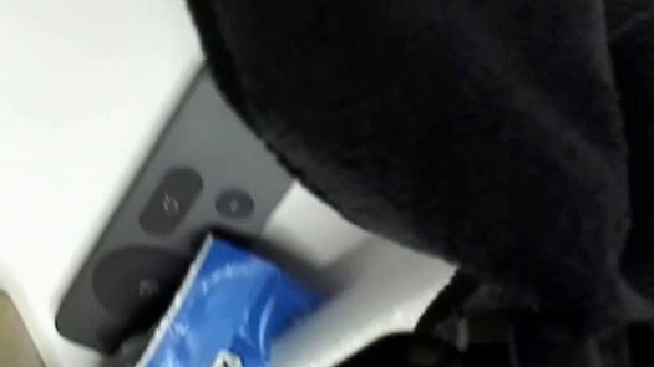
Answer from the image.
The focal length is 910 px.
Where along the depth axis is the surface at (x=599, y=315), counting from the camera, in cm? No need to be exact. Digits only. 13
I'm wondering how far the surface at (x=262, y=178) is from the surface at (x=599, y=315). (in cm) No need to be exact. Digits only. 19
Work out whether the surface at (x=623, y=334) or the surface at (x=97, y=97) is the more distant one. surface at (x=97, y=97)
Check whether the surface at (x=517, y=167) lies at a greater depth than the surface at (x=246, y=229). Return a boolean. False
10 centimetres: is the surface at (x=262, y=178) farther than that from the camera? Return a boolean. True
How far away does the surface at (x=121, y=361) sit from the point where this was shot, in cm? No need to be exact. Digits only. 34
